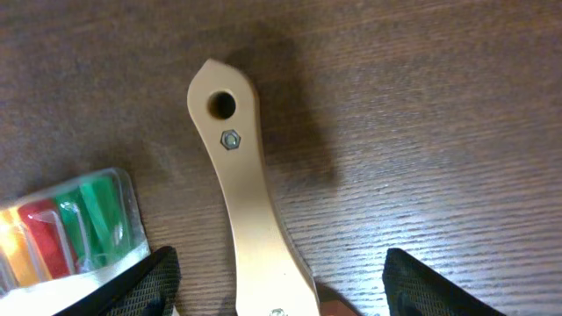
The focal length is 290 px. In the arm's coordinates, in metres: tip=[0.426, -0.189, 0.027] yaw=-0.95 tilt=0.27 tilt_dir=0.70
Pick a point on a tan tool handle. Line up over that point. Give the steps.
Tan tool handle: at (276, 290)
Where the gripper would land: (279, 239)
Offset right in the image: about -0.001 m
Offset up in the image: about -0.022 m
Image right, in the arm's axes = (cos(yaw), sin(yaw)) = (cos(-0.95), sin(-0.95)) = (0.582, -0.813)
Image up, in the arm's axes = (-sin(yaw), cos(yaw)) = (0.813, 0.582)
Move = offset right * image right + offset up * image up = -0.001 * (0.582, -0.813) + (-0.022) * (0.813, 0.582) = (-0.018, -0.012) m
Goal = tip + move = (0.426, -0.189) + (-0.018, -0.012) = (0.408, -0.201) m
Length of the move = sqrt((-0.018)^2 + (-0.012)^2) = 0.022 m
Already lined up (within 0.02 m)? 0.022 >= 0.02, so no
